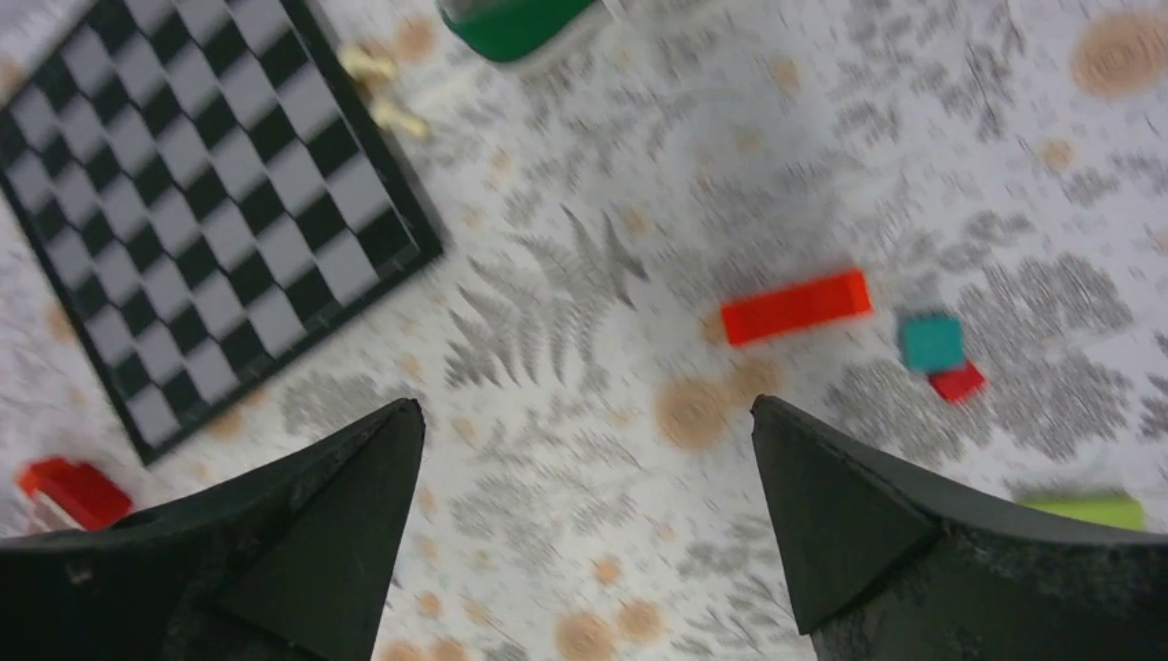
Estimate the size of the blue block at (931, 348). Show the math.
True size ≈ 2.9 cm
Opposite edges: (928, 317), (935, 372)
Size in the image = √((935 - 928)² + (372 - 317)²) = 55 px
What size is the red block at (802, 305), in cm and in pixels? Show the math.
True size ≈ 7.5 cm
Opposite edges: (725, 326), (867, 288)
Size in the image = √((867 - 725)² + (326 - 288)²) = 147 px
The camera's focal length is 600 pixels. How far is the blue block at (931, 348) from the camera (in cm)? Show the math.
Distance = focal length · true size / size in the image = 600 · 2.9 / 55 = 31.6 cm
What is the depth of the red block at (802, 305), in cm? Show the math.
Distance = focal length · true size / size in the image = 600 · 7.5 / 147 = 30.6 cm
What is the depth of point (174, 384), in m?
0.448
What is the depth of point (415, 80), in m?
0.393
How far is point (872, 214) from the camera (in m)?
0.325
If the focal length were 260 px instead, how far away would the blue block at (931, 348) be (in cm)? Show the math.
Distance = focal length · true size / size in the image = 260 · 2.9 / 55 = 13.7 cm
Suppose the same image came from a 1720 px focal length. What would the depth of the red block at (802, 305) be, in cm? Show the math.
Distance = focal length · true size / size in the image = 1720 · 7.5 / 147 = 87.8 cm
